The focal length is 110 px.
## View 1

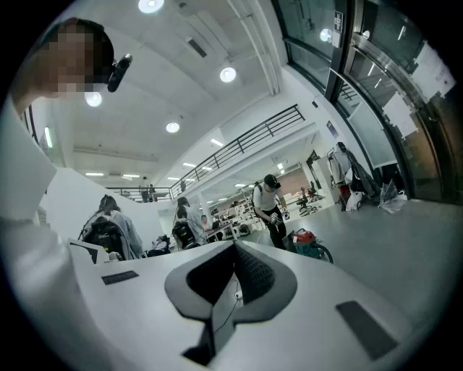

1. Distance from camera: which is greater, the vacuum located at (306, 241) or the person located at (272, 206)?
the person
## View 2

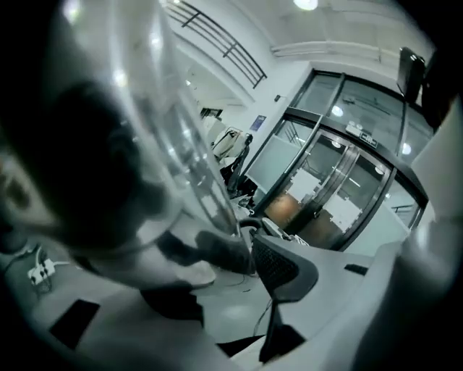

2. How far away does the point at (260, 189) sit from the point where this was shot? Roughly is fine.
2.8 m
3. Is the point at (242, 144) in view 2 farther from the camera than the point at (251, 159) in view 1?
no
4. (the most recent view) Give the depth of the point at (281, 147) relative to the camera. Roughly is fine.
2.4 m
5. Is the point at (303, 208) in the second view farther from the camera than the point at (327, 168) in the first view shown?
no
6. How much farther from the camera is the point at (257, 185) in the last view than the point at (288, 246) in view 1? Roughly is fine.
1.2 m
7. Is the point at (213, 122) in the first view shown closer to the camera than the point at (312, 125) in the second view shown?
no
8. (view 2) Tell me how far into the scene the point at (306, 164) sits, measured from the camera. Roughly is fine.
1.9 m
